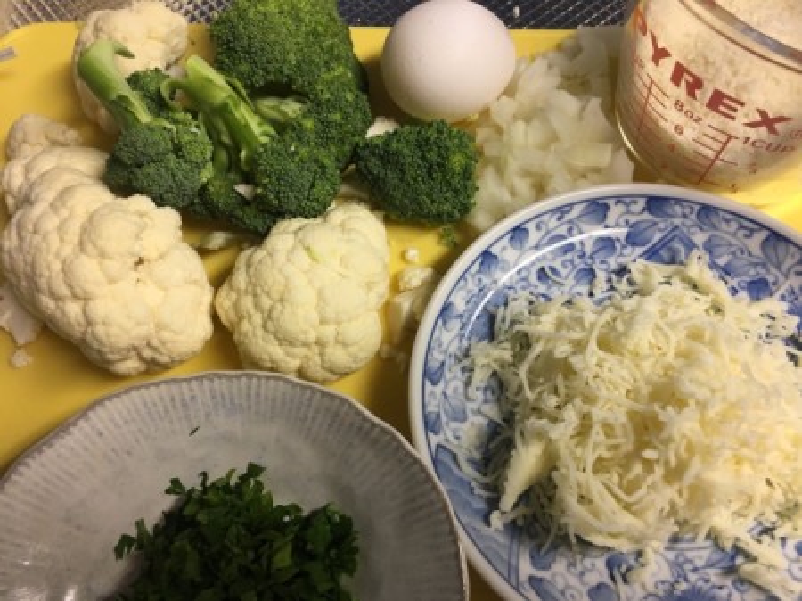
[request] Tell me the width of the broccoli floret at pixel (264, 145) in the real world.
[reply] 0.054 metres
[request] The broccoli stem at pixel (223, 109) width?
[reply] 0.020 metres
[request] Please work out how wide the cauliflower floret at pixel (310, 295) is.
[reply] 0.075 metres
